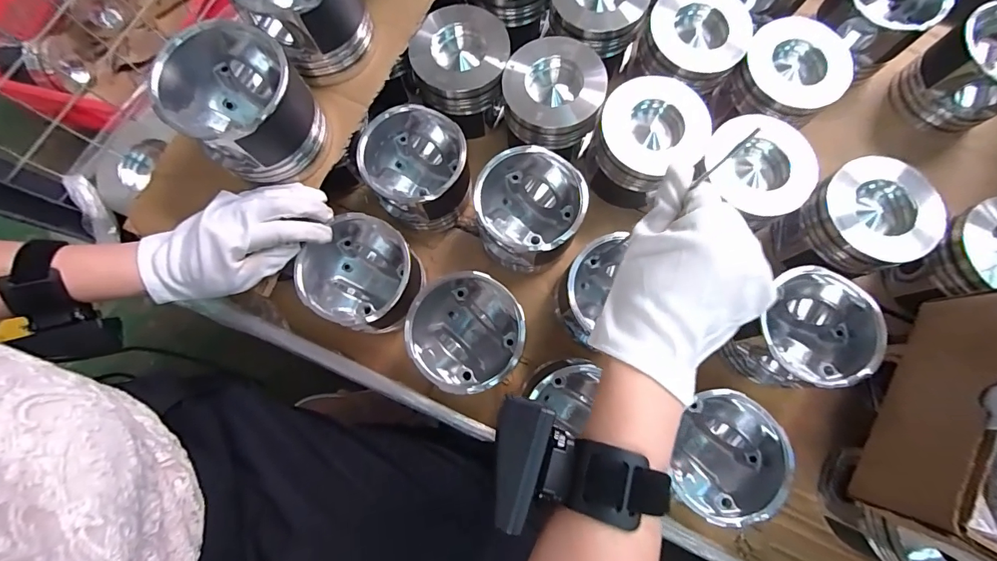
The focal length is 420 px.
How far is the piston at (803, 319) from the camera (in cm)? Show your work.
Edges: (721, 349), (887, 348)
Real size ≈ 17.2 cm
Size in pixels = √((887 - 721)² + (349 - 348)²) = 166 px
Distance = focal length × real size / size in pixels = 420 × 17.2 / 166 = 43.5 cm
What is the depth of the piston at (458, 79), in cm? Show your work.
Edges: (467, 4), (467, 138)
Real size ≈ 16.2 cm
Size in pixels = 138 - 4 = 134 px
Distance = focal length × real size / size in pixels = 420 × 16.2 / 134 = 50.8 cm
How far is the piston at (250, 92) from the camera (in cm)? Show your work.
Edges: (167, 43), (319, 156)
Real size ≈ 17.7 cm
Size in pixels = √((319 - 167)² + (156 - 43)²) = 189 px
Distance = focal length × real size / size in pixels = 420 × 17.7 / 189 = 39.3 cm
